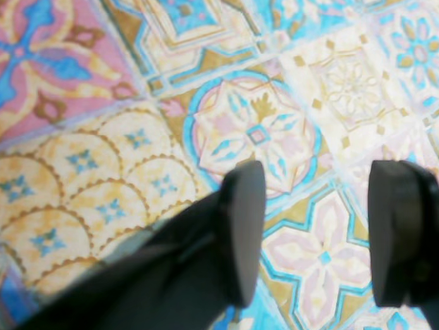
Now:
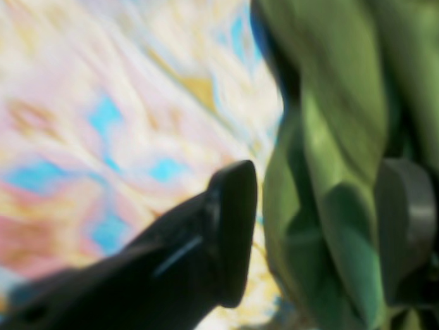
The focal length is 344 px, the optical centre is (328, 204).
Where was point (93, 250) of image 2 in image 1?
hidden
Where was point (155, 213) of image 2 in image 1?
hidden
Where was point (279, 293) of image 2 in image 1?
out of view
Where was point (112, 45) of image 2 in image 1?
[418, 132]
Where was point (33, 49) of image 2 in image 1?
[392, 126]
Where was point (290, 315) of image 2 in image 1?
out of view
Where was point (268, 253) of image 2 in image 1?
out of view
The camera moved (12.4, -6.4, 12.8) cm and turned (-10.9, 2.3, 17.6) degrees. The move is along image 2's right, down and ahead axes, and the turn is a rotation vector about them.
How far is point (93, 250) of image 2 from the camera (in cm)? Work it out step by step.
Same point in image 1: hidden, so can't triangulate
Depth by eye ≈ 12.5 cm
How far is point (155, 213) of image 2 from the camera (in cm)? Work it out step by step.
Same point in image 1: hidden, so can't triangulate
Depth by eye ≈ 13.6 cm
